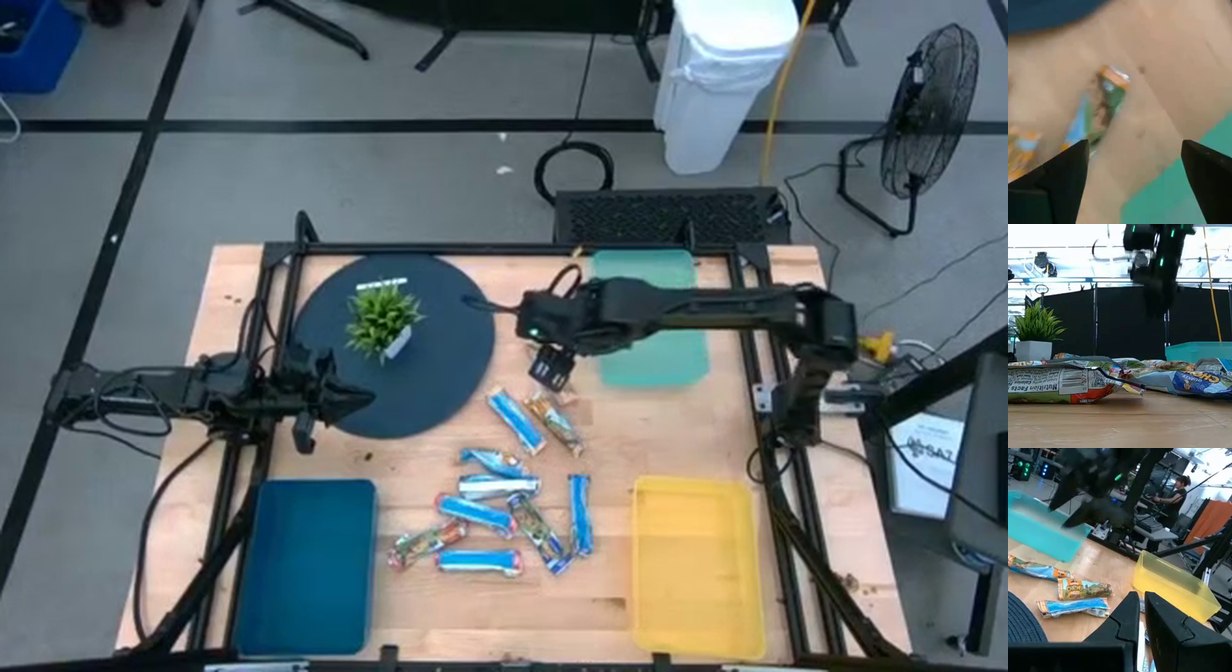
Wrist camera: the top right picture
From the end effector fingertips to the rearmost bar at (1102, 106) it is 4 in.
